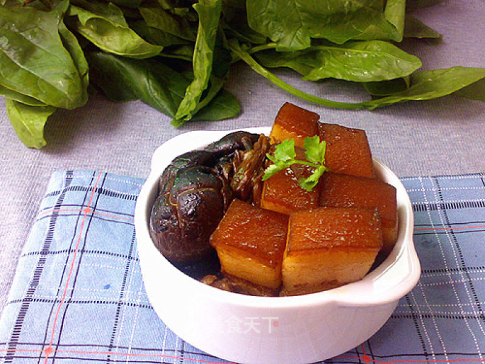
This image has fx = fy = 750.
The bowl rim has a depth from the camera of 0.346 m.
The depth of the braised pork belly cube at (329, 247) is 0.335 m.
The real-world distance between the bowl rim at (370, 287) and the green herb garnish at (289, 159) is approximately 0.070 m.
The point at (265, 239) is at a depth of 0.348 m.
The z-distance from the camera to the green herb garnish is 0.358 m.
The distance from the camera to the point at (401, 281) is 0.347 m.
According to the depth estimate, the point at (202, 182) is 0.365 m from the camera.
